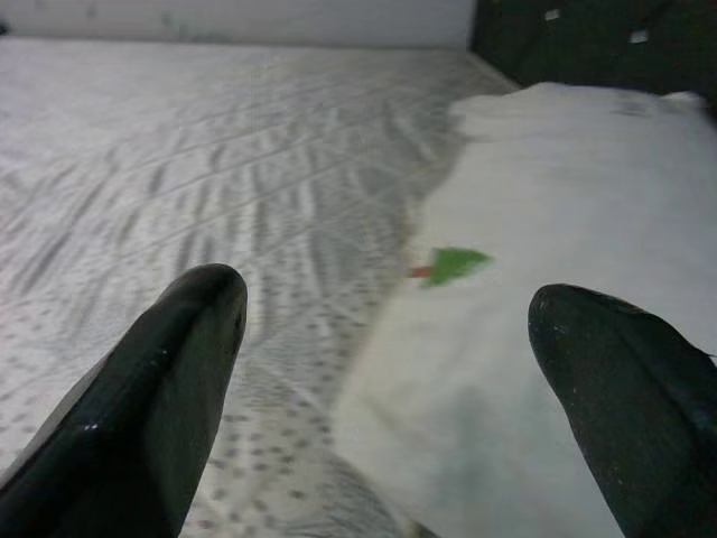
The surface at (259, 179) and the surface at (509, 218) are 40.9 centimeters apart.
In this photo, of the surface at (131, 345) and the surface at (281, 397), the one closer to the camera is the surface at (131, 345).
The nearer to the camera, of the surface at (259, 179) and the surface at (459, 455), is the surface at (459, 455).
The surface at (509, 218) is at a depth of 32.5 centimeters.
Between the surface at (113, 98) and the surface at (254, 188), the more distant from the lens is the surface at (113, 98).
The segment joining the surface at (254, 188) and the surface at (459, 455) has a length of 46.9 centimeters.
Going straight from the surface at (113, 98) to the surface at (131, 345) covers 97.4 centimeters.
